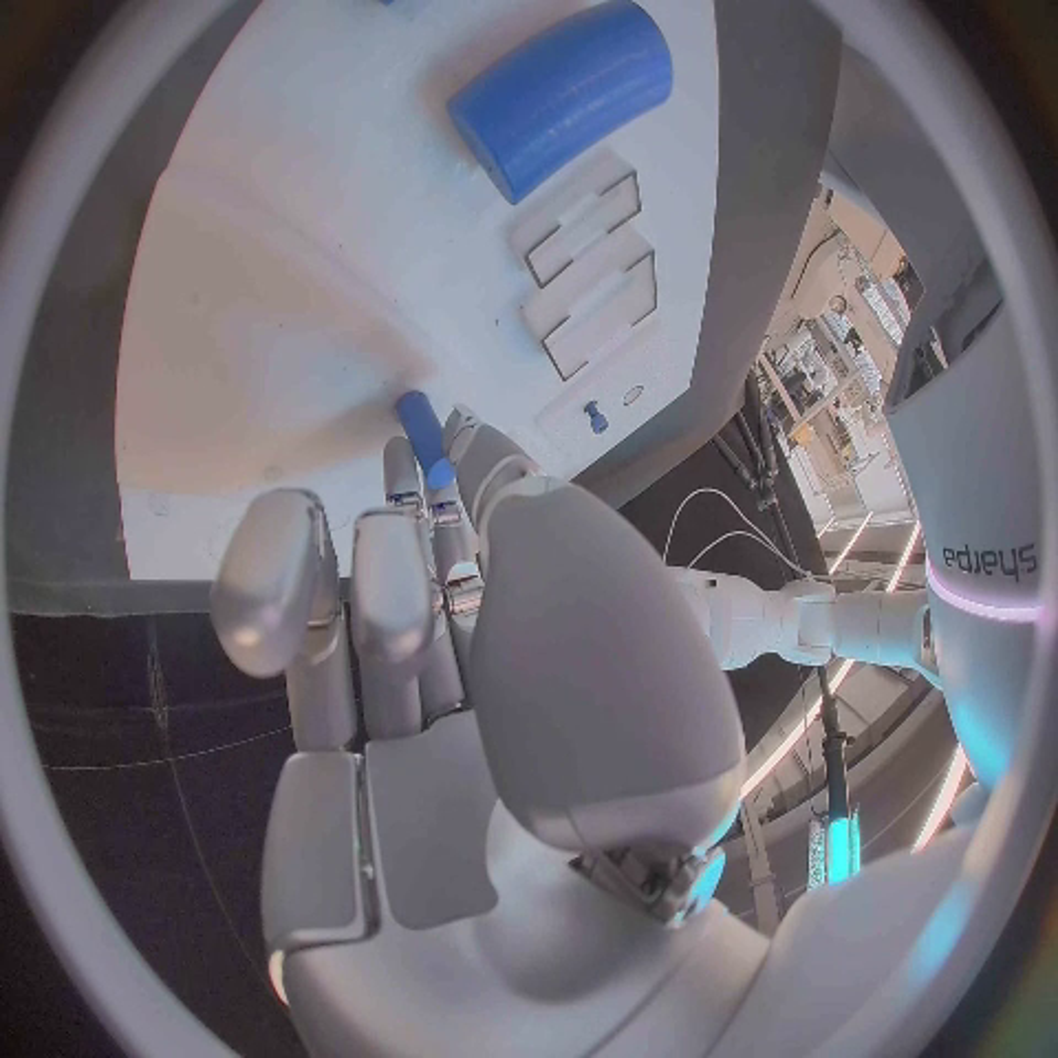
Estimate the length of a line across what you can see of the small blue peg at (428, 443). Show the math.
Actual size ~ 4.2 cm
Endpoints: (406, 392), (446, 483)
Apparent size = sqrt((446 - 406)**2 + (483 - 392)**2) = 99 px
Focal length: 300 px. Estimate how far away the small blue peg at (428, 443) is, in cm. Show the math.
Depth = focal length * actual size / apparent size = 300 * 4.2 / 99 = 12.7 cm
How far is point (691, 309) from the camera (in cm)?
18.8
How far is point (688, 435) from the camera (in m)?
0.493
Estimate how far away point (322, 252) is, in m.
0.072
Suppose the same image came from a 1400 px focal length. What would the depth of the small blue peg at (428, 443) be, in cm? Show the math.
Depth = focal length * actual size / apparent size = 1400 * 4.2 / 99 = 59.4 cm
